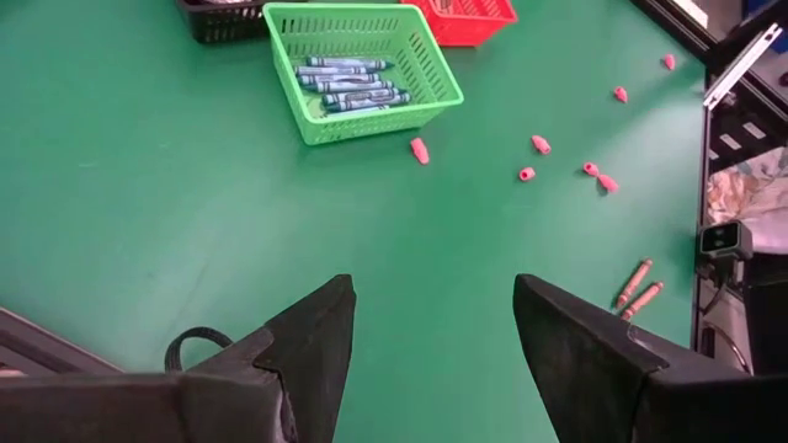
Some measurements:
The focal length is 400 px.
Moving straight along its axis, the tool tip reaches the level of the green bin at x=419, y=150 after 11.9 in.
